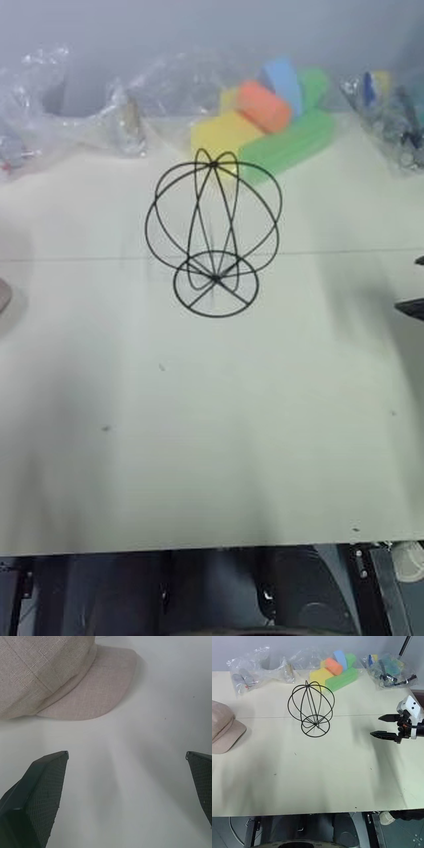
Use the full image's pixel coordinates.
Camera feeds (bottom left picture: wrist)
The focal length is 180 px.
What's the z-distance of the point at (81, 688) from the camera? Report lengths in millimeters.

approximately 228 millimeters

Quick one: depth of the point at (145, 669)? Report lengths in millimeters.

approximately 252 millimeters

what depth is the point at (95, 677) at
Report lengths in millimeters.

approximately 232 millimeters

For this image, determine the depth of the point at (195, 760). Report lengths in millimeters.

approximately 93 millimeters

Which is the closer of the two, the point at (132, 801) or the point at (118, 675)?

the point at (132, 801)

